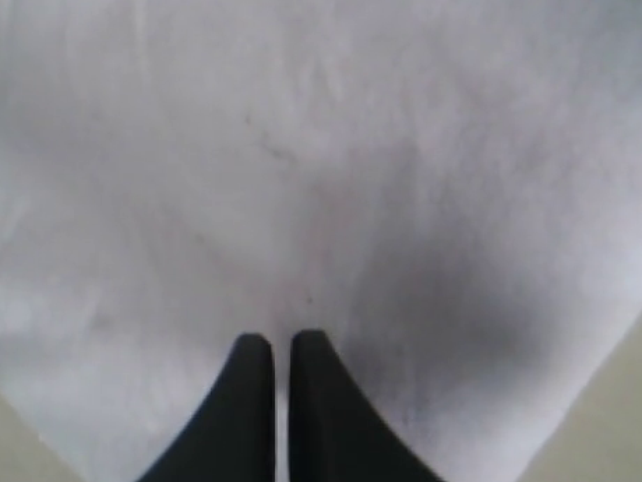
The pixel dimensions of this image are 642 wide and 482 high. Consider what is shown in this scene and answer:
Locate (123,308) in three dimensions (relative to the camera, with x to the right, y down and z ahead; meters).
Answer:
(-0.062, 0.021, 0.214)

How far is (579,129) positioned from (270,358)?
79mm

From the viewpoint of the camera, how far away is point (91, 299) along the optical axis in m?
0.22

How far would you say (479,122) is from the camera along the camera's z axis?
14.9 centimetres

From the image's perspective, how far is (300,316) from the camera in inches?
7.15

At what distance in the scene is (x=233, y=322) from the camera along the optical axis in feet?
0.63

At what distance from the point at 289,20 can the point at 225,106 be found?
29mm

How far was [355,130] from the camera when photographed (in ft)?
0.54

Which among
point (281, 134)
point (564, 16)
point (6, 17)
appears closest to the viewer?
point (564, 16)

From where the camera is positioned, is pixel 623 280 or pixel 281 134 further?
pixel 281 134

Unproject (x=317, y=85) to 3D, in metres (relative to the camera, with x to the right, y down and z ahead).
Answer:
(-0.001, -0.038, 0.166)

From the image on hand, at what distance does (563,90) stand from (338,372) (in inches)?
3.02

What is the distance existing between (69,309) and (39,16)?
9.5cm

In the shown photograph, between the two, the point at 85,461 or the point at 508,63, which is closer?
the point at 508,63

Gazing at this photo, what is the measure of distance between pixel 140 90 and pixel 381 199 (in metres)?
0.08

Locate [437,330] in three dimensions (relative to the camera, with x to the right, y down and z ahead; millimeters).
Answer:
(27, 21, 164)

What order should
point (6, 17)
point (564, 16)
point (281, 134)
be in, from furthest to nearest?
point (6, 17), point (281, 134), point (564, 16)

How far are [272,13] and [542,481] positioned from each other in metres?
0.12

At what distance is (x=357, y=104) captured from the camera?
0.530ft

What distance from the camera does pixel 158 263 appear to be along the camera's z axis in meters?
0.20

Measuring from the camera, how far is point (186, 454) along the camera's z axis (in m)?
0.08

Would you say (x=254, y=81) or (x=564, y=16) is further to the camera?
(x=254, y=81)

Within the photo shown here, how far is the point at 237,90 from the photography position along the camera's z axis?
17.7 cm
